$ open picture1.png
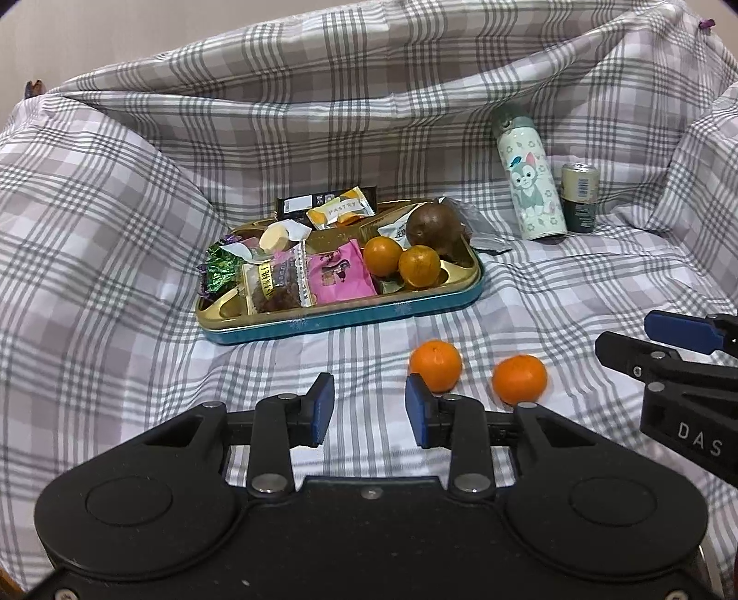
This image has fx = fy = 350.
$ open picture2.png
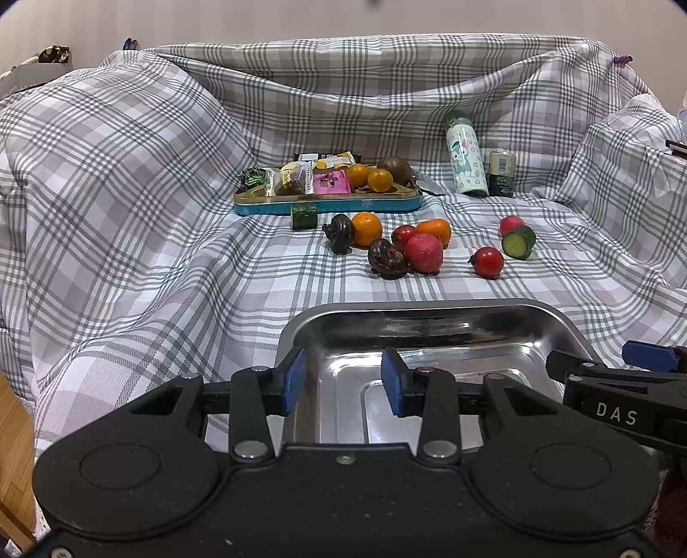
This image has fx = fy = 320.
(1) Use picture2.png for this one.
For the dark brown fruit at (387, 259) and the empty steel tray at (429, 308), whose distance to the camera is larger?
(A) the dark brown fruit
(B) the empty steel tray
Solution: (A) the dark brown fruit
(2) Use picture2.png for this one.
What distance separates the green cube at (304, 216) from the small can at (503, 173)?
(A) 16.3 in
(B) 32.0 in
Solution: (A) 16.3 in
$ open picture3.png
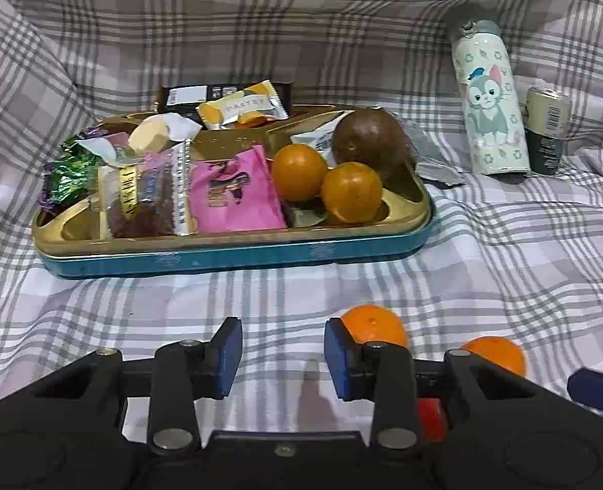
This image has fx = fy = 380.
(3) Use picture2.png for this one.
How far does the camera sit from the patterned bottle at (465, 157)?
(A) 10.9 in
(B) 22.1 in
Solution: (B) 22.1 in
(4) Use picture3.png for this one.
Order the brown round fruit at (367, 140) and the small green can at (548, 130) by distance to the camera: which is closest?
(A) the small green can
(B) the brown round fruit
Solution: (B) the brown round fruit
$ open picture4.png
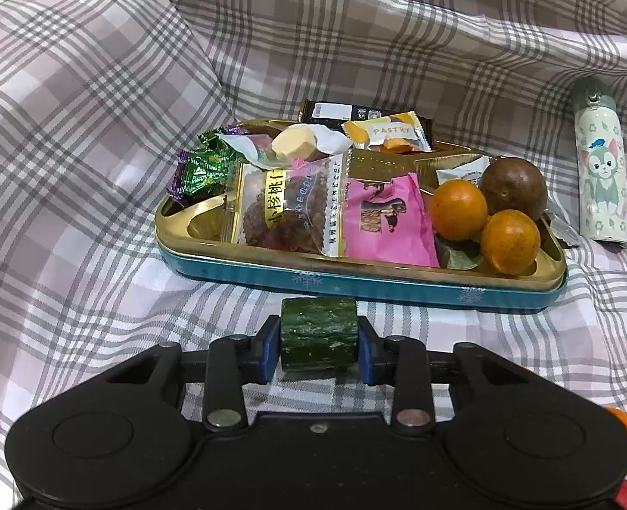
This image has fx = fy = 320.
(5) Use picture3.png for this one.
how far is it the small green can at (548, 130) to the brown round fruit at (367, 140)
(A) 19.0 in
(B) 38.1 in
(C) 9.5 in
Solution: (C) 9.5 in
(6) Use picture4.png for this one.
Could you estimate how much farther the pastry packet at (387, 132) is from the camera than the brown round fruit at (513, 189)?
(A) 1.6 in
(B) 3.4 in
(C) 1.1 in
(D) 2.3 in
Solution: (B) 3.4 in
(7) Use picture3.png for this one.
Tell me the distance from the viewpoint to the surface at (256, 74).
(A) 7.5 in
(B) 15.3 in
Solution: (B) 15.3 in
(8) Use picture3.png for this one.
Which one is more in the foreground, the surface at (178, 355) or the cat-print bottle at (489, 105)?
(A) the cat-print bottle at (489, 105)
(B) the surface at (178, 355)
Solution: (B) the surface at (178, 355)
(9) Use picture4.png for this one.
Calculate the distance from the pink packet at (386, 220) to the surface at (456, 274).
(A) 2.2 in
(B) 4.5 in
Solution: (A) 2.2 in
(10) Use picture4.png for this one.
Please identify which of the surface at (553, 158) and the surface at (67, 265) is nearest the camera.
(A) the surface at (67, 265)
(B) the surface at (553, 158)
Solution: (A) the surface at (67, 265)
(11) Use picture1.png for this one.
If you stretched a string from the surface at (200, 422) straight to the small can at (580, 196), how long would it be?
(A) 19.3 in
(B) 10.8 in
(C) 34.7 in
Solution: (A) 19.3 in
